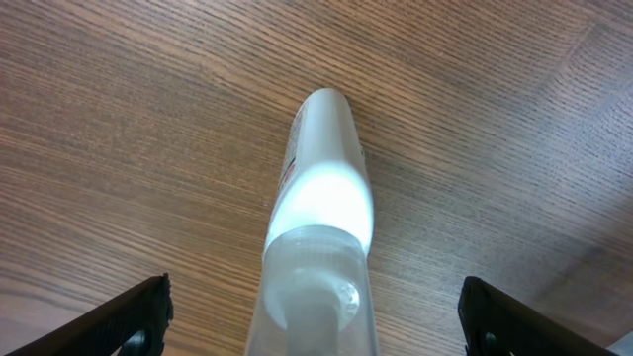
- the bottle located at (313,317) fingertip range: 2.3cm
